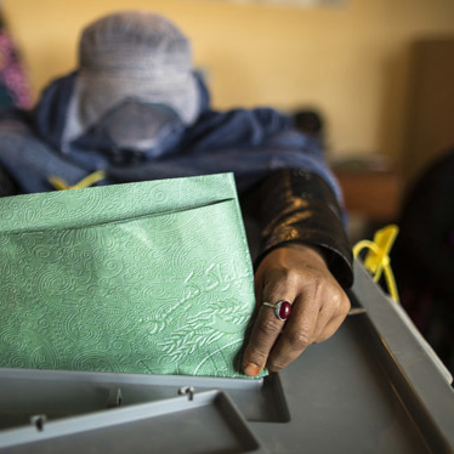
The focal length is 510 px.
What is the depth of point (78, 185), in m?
0.902
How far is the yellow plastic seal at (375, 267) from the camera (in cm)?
67.8
